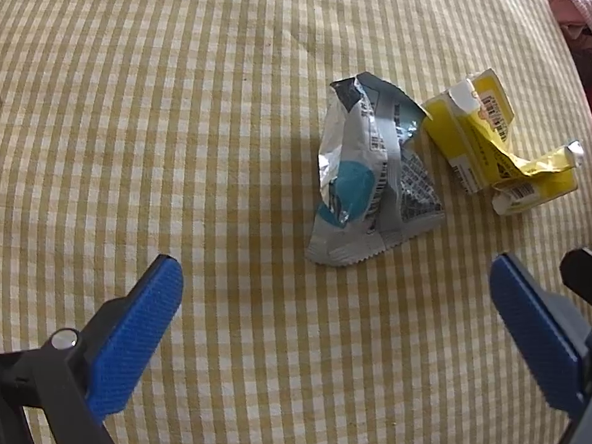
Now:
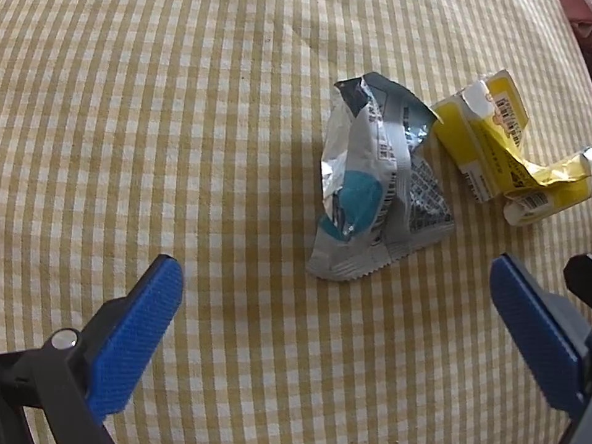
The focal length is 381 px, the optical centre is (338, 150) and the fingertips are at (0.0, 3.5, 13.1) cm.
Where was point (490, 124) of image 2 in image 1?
[475, 119]
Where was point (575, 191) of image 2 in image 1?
[561, 182]
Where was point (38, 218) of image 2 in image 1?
[53, 209]
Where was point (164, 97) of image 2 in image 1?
[172, 97]
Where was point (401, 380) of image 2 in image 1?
[397, 362]
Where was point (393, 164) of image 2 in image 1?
[383, 155]
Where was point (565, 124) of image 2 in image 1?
[554, 122]
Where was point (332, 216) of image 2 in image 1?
[328, 203]
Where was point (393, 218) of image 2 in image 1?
[385, 207]
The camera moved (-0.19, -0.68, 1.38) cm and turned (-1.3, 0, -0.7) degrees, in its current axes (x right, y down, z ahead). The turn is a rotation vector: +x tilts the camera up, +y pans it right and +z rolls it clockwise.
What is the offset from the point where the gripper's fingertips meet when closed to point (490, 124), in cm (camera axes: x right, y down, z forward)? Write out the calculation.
Match in image 1: (475, 119)
Lens distortion: too large to triangulate
Estimated depth ≈ 16.8 cm
Right of the camera ≈ 7.1 cm
Down from the camera ≈ -1.2 cm
From the fingertips = (right, down, depth) - fingertips = (7.1, -1.2, 16.8) - (0.0, 3.5, 13.1) = (7.1, -4.7, 3.7) cm
Between the fingers? no
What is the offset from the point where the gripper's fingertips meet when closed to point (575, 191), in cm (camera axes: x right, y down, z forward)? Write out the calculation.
Match in image 1: (561, 182)
Lens distortion: too large to triangulate
Estimated depth ≈ 18.4 cm
Right of the camera ≈ 13.4 cm
Down from the camera ≈ 2.3 cm
From the fingertips = (right, down, depth) - fingertips = (13.4, 2.3, 18.4) - (0.0, 3.5, 13.1) = (13.4, -1.2, 5.3) cm
Between the fingers? no
